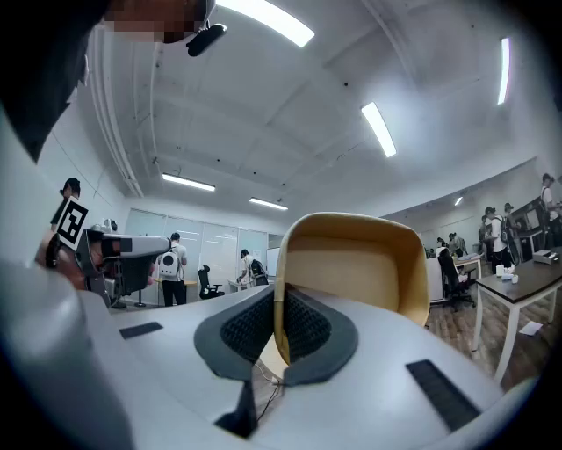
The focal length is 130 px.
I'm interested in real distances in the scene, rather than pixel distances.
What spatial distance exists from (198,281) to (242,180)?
10.491 ft

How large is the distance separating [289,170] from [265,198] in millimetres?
1499

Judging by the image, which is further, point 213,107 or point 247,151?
point 247,151

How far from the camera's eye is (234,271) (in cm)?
392.8

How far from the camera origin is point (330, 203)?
420.7cm

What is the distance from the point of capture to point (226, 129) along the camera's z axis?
2398mm

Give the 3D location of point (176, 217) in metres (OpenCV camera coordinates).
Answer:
(-3.051, -0.132, 3.254)

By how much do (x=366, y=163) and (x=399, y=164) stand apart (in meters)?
0.94

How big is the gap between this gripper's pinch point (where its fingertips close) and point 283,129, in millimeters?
3147

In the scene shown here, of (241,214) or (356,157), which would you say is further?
(241,214)

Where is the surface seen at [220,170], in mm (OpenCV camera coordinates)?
(-1672, -1403, 3336)

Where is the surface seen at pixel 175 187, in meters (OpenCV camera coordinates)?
(-3.237, -1.046, 3.346)

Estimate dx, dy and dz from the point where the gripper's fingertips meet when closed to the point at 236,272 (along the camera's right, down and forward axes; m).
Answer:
(-1.429, 1.560, 3.853)

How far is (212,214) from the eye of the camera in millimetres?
3946

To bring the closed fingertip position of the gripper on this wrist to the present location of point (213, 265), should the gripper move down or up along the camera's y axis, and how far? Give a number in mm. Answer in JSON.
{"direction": "down", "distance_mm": 1255}

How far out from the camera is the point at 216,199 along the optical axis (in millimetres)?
4103

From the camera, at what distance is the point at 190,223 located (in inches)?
137.27

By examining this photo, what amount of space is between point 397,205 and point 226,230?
484.5 centimetres

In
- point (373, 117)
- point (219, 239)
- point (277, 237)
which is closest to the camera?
point (373, 117)

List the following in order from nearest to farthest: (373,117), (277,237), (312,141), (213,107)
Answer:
(373,117)
(213,107)
(312,141)
(277,237)

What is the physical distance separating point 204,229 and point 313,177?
3735mm

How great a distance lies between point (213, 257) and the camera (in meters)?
3.69

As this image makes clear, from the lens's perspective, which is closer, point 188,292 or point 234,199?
point 188,292

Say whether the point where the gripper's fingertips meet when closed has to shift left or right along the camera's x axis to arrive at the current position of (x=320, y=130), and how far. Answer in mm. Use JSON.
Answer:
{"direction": "right", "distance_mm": 830}

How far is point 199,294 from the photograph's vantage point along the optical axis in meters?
2.82

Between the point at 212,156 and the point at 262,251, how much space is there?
3.43m

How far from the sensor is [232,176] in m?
3.66
